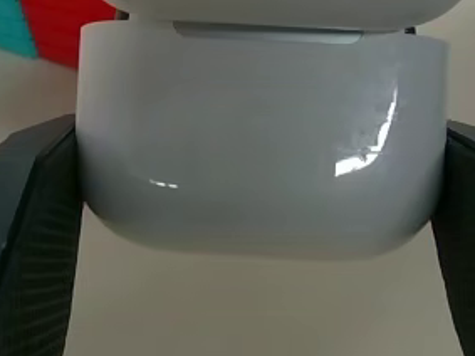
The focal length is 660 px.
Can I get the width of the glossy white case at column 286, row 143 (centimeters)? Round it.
Roughly 3 centimeters.
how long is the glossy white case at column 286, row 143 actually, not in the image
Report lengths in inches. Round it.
Roughly 2 inches.
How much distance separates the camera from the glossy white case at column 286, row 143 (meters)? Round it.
Roughly 0.09 meters.
